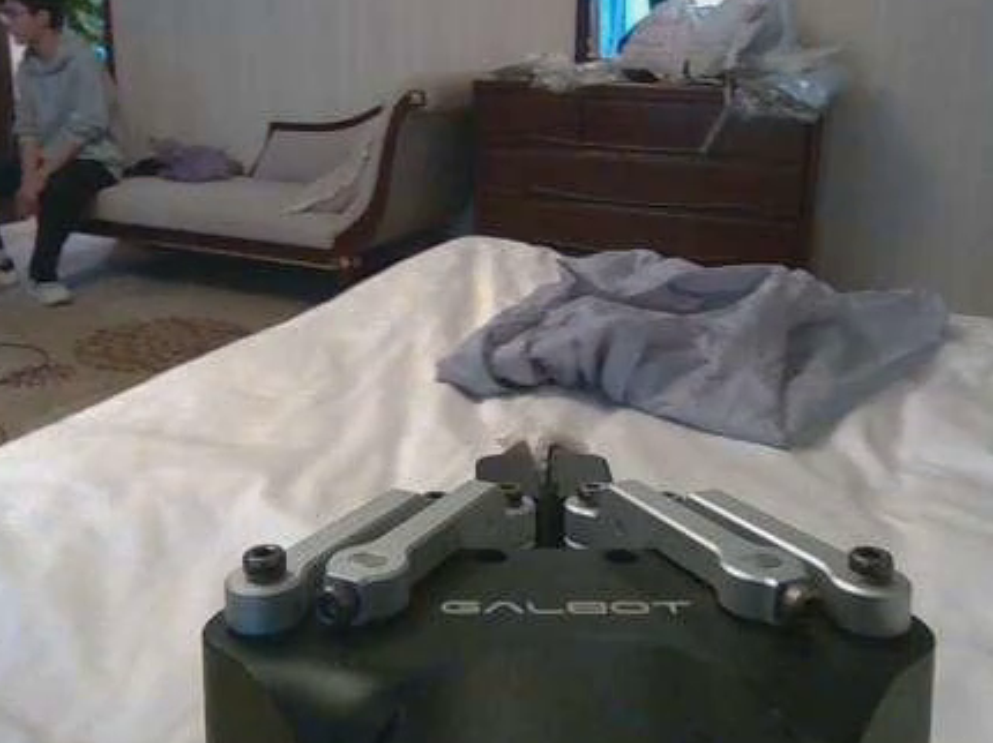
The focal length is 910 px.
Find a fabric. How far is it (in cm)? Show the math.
Position in the image: (749, 349)
Opposite edges: (505, 310), (897, 376)
Apparent span = √((897 − 505)² + (376 − 310)²) = 398 px
Physical span ≈ 47.1 cm
Depth = focal length × physical span / apparent span = 910 × 47.1 / 398 = 107.7 cm
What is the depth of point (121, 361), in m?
2.867
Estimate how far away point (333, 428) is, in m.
0.878
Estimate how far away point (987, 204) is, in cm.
304.6
